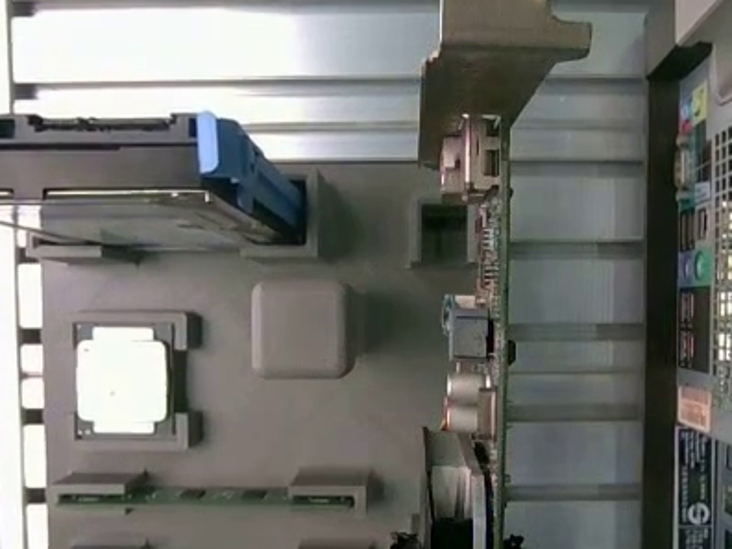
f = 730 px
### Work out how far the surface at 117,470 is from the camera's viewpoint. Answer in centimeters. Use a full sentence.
From the viewpoint of this photo, the surface at 117,470 is 35.6 centimeters away.

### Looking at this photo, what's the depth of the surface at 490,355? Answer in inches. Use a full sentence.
The surface at 490,355 sits 5.7 inches from the camera.

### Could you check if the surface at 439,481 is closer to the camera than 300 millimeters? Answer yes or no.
Yes

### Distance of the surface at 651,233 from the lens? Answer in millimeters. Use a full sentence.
The surface at 651,233 is at a depth of 330 millimeters.

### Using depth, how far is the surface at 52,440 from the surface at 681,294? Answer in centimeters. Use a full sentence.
The distance of the surface at 52,440 from the surface at 681,294 is about 30.7 centimeters.

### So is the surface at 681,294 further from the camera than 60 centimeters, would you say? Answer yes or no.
No

